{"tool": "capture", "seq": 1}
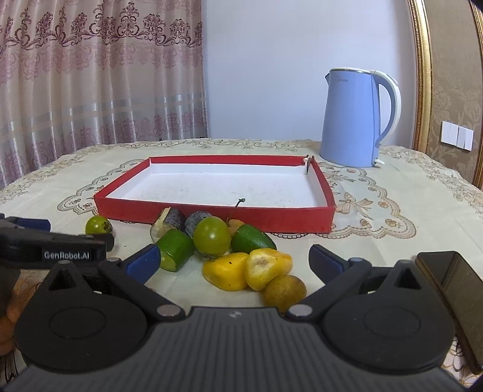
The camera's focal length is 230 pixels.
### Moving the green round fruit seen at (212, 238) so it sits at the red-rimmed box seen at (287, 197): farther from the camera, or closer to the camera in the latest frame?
Farther.

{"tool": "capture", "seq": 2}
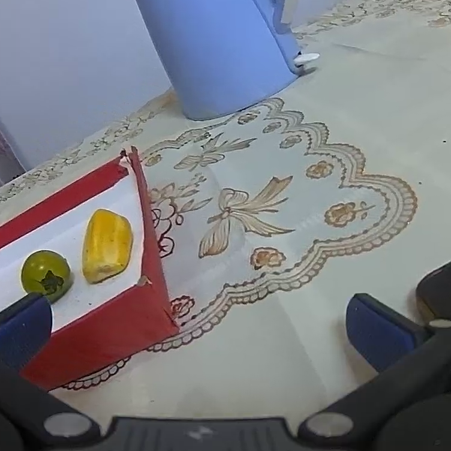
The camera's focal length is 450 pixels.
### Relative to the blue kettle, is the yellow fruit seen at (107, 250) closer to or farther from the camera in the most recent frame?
Closer.

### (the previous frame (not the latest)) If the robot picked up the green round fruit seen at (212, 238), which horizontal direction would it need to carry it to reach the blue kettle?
Right.

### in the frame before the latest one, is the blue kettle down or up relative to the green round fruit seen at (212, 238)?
Up.

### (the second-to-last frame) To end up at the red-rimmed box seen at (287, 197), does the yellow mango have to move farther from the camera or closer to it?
Farther.

